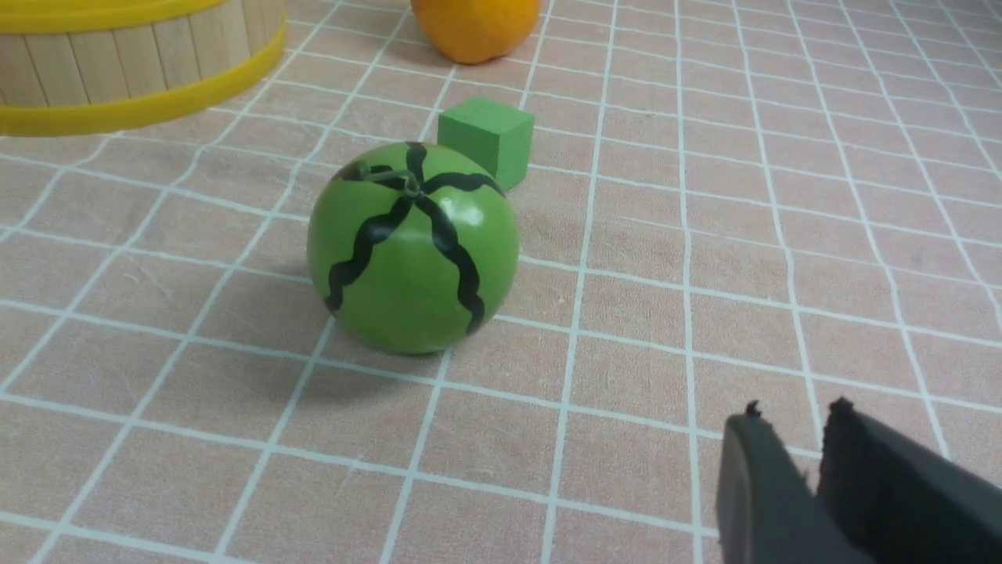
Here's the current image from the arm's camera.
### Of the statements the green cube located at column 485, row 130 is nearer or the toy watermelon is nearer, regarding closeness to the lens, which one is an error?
the green cube is nearer

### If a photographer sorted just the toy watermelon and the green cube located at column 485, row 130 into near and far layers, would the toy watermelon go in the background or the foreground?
the foreground

